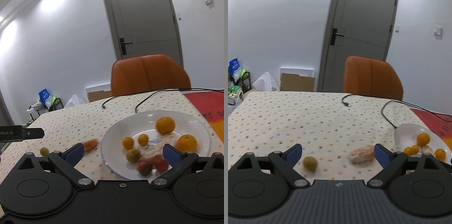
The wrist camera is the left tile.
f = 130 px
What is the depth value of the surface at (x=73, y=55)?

166 cm.

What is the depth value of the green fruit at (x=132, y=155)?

22 cm.

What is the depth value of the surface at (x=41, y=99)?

177 cm.

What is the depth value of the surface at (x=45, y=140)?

38 cm.

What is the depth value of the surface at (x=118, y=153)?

25 cm.

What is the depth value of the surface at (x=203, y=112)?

32 cm.

